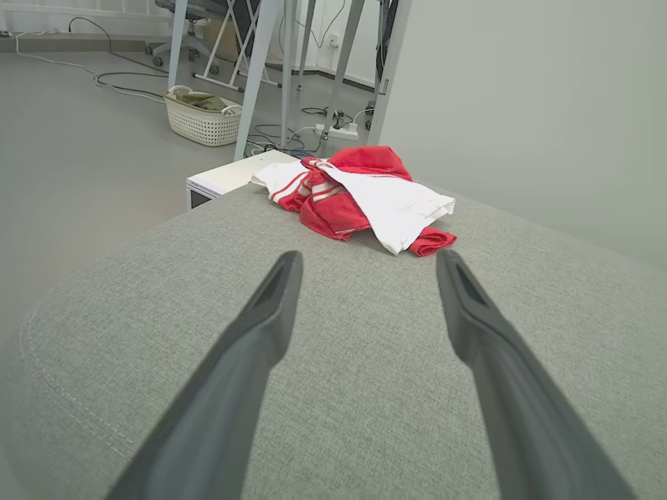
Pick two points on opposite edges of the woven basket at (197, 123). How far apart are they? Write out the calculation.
Actual span ≈ 22.2 cm
Endpoints: (192, 141), (207, 92)
Span in pixels = √((207 − 192)² + (141 − 92)²) = 51 px
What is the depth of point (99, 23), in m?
2.267
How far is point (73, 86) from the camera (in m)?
1.795
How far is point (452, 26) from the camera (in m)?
0.653
